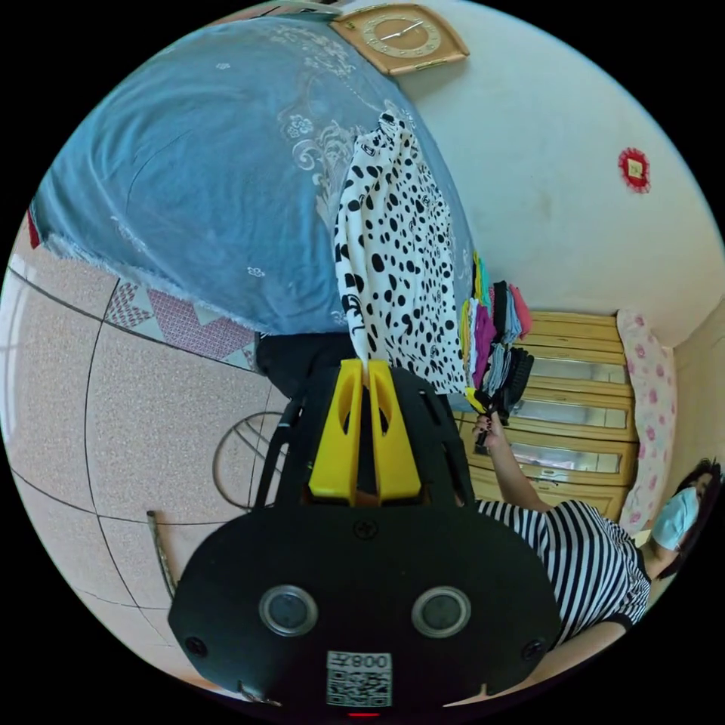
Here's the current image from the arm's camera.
Between the point at (x=543, y=431) and the point at (x=226, y=507), the one more in the foreground is the point at (x=226, y=507).
Comparing how far the point at (x=471, y=210) and the point at (x=306, y=185) are from the camera, the nearer is the point at (x=306, y=185).
Measured from the camera, the point at (x=220, y=339) is 71.9 cm away.
Along the camera's viewing axis, the point at (x=287, y=331) is 57.8 cm out.
The distance from the camera to the point at (x=192, y=344) is 63.1 cm.
